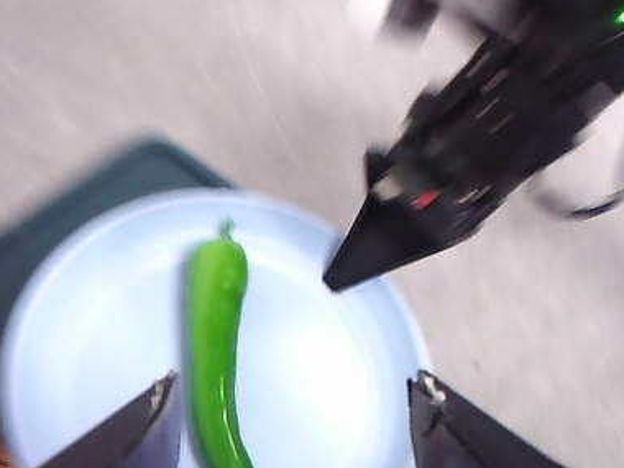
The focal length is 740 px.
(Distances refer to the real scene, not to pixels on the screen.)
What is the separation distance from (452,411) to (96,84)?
600 mm

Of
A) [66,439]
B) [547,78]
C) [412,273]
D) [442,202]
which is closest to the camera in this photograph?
[547,78]

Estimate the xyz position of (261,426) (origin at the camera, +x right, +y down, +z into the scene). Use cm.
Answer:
(-2.8, 10.8, 41.4)

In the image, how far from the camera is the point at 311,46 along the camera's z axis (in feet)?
2.404

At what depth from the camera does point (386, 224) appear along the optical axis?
338 millimetres

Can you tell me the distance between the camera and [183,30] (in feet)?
2.352

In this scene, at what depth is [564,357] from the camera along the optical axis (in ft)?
1.791

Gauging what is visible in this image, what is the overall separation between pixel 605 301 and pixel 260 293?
11.66 inches

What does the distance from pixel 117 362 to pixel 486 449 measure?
32.5 cm

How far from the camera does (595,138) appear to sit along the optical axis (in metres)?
0.707

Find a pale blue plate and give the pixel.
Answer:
(319, 393)

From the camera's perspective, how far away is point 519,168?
314 millimetres

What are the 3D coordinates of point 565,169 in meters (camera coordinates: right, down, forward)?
(0.227, -0.057, 0.674)

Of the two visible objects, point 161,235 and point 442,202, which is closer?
point 442,202

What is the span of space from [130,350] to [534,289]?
12.88 inches

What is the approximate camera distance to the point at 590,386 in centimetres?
53.4

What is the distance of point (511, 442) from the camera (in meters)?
0.102

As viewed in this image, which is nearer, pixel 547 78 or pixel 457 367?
pixel 547 78

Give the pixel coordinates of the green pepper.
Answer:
[222,378]
